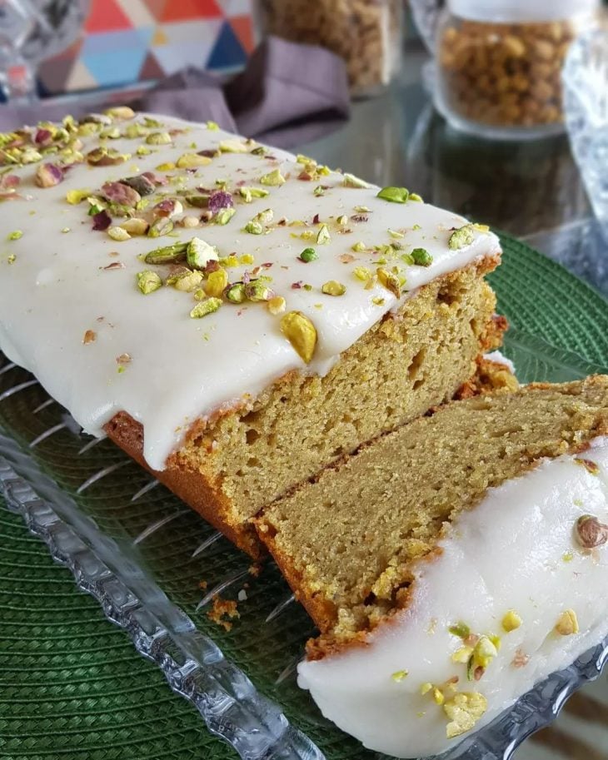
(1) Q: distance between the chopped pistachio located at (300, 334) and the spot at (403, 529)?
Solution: approx. 5.4 cm
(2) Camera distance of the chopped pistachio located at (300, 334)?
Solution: approx. 32.4 cm
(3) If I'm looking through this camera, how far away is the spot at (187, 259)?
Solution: approx. 34.9 cm
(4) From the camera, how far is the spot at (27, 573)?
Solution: approx. 37.2 cm
